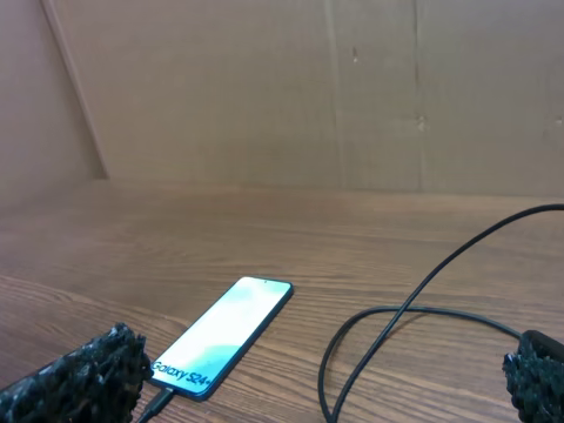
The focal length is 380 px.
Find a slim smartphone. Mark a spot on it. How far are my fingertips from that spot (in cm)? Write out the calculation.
Where the fingertips would meet: pixel (332, 349), depth ~ 9.5 cm
Slim smartphone: pixel (193, 366), depth ~ 34.2 cm
Forward = object depth - fingertip depth = 34.2 - 9.5 = 24.7 cm
Right of the fingertips ~ -12.6 cm
Down from the fingertips ~ 10.6 cm
Total distance = sqrt(forward**2 + right**2 + down**2) = sqrt(24.7**2 + (-12.6)**2 + 10.6**2) = 29.7 cm
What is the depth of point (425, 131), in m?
0.604
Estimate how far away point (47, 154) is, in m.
0.937
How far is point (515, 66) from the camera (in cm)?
51.7
